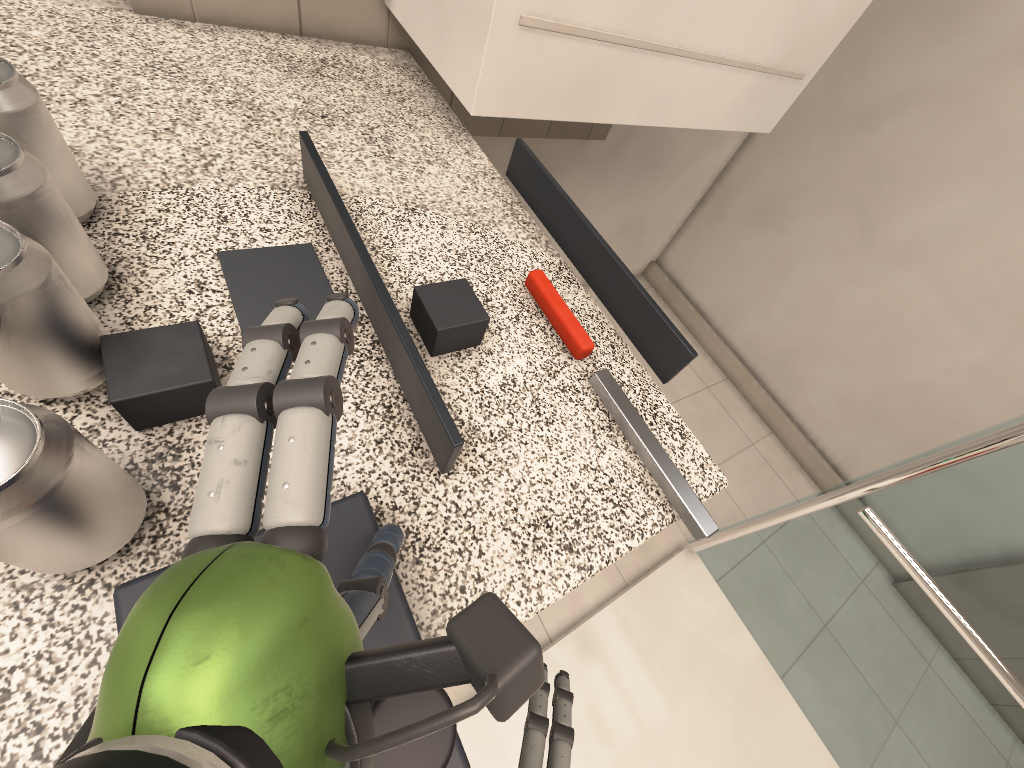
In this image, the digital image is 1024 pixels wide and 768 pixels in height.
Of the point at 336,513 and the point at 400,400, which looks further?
the point at 400,400

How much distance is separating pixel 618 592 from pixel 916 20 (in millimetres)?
1898

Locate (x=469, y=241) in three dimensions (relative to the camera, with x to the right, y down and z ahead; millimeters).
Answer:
(-56, -189, 552)

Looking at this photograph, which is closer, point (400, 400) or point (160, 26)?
point (400, 400)

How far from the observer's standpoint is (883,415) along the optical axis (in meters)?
1.535

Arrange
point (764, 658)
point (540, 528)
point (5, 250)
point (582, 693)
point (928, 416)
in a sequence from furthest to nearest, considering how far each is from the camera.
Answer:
point (928, 416) > point (764, 658) > point (582, 693) > point (540, 528) > point (5, 250)

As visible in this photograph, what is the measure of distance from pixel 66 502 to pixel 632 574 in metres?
1.359

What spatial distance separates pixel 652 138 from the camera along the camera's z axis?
55.62 inches

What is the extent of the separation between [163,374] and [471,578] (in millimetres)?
272

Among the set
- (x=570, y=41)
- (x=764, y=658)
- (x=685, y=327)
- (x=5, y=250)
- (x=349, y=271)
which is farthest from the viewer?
(x=685, y=327)

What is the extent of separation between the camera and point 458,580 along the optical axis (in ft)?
1.069

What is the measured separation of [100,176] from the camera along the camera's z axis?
1.412 ft

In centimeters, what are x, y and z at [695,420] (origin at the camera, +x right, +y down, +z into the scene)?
(77.1, 15.3, 175.2)

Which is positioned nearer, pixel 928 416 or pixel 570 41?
pixel 570 41

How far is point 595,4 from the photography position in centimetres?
55.8

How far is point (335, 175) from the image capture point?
0.543 metres

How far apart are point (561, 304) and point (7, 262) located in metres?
0.435

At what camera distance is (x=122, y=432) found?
0.311 meters

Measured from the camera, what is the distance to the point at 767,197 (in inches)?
65.46

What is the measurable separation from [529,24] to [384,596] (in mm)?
662

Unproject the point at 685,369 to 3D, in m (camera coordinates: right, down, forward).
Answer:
(0.795, -0.066, 1.909)

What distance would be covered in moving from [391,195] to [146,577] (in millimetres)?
484

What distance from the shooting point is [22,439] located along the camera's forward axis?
19.4 cm
